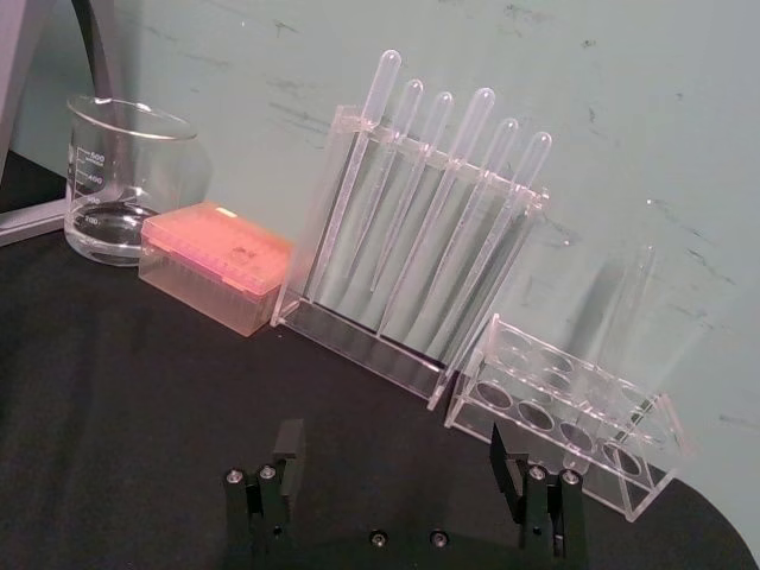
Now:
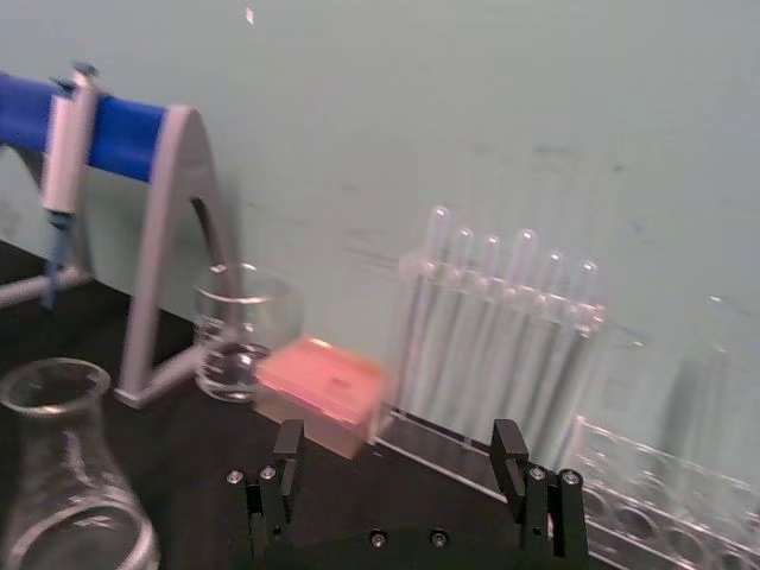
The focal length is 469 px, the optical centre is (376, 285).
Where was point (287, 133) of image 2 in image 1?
out of view
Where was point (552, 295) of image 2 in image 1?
[496, 174]
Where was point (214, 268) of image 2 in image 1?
[97, 100]
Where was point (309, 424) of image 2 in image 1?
[204, 297]
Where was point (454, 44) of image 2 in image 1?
out of view
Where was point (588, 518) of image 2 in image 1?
[493, 408]
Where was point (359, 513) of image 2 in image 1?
[254, 389]
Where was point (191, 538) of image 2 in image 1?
[39, 399]
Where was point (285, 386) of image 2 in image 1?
[178, 247]
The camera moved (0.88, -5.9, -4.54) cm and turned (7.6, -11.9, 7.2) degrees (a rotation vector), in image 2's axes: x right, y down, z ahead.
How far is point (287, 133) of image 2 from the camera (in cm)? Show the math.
In image 1: out of view, so can't triangulate
Depth ≈ 46.7 cm
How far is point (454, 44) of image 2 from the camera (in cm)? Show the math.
In image 1: out of view, so can't triangulate
Depth ≈ 37.3 cm
